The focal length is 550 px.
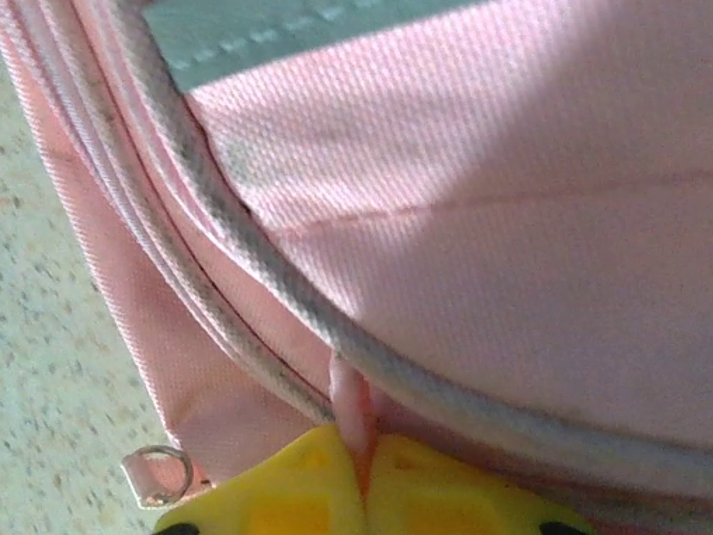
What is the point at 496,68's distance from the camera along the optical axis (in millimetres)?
51

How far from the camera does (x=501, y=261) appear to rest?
0.206ft

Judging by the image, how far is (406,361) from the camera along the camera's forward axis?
74 mm

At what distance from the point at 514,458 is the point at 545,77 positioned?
52mm

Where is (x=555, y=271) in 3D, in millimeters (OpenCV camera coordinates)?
(22, 0, 61)

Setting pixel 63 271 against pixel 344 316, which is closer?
pixel 344 316

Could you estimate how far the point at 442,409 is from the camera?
0.073 metres

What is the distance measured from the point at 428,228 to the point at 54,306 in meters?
0.152

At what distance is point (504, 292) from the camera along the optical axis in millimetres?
64

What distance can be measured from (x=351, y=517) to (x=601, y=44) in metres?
0.057

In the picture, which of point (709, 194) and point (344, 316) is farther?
point (344, 316)

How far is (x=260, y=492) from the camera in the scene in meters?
0.071

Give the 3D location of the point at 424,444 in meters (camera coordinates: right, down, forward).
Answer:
(0.011, 0.027, 0.085)

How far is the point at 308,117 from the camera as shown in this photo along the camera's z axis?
61mm

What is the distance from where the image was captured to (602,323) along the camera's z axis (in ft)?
0.206

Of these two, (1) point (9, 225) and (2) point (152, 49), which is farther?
(1) point (9, 225)
